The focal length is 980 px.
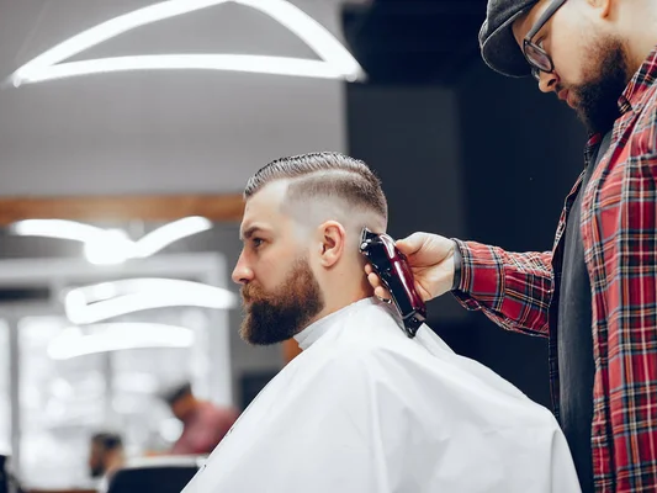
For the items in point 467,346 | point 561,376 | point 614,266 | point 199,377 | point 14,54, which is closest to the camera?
point 614,266

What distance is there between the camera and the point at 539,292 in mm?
2117

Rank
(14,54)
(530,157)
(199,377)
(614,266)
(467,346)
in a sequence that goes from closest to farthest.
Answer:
(614,266)
(530,157)
(467,346)
(14,54)
(199,377)

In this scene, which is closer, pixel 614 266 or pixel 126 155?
pixel 614 266

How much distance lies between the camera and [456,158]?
4.25 m

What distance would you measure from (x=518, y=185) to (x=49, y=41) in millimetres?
1663

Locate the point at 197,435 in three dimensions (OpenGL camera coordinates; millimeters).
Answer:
(-832, -1206, -6255)

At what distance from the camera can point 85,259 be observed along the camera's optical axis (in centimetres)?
1012

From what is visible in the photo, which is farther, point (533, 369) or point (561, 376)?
point (533, 369)

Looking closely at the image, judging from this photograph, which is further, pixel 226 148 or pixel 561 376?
pixel 226 148

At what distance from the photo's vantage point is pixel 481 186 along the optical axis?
4.00 metres

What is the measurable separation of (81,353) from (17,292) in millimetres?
948

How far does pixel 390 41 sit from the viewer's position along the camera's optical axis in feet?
16.1

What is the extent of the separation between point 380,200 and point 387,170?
2.39 meters

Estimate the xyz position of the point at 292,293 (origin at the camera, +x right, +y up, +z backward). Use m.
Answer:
(-0.07, -0.09, -1.94)

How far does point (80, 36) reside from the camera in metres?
3.18

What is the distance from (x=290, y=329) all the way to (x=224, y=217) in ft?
10.3

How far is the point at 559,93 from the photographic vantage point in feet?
6.14

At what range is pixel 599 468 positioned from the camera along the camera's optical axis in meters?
1.57

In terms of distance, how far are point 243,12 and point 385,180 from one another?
1.23 m

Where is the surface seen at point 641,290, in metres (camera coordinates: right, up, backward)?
(0.49, -0.07, -1.51)

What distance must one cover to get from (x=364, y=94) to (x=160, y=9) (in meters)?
1.94

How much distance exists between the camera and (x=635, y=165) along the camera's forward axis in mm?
1542
